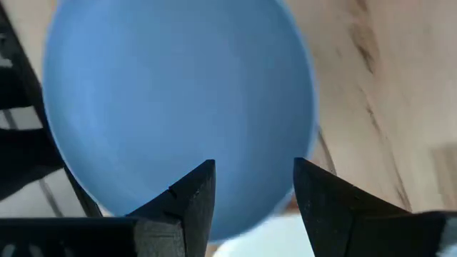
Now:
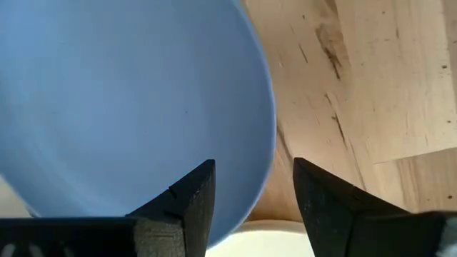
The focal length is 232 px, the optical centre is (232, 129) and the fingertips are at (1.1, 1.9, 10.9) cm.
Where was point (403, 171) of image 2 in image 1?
[438, 163]
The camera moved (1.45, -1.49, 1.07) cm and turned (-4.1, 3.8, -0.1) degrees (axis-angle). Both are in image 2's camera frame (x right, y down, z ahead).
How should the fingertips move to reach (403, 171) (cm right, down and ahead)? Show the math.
Match in image 1: (438, 163)
Lens distortion: small
Corrected for the turn = (438, 163) rotated by (4.1, -3.8, 0.1) degrees = (411, 145)
Disparity in y = 145 - 171 = -26 px
Pixels from centre = 145 - 129 = 16 px
Depth = (focal length * move down - pixels from centre * move ahead) / disparity = (232 * (-1.49) - 16 * 1.07) / (-26) = (-345.68 - 17.12) / (-26) = -362.8 / (-26) = 14.0 cm
Right of the camera = (x - centre x) * depth / focal length = (403 - 232) * 14.0 / 232 = 10.3 cm
Down from the camera = (y - centre y) * depth / focal length = (171 - 129) * 14.0 / 232 = 2.5 cm
From the fingertips = (right, down, depth) - fingertips = (10.3, 2.5, 14.0) - (1.1, 1.9, 10.9) = (9.2, 0.6, 3.1) cm
Would closing now pinch that exact spot? no
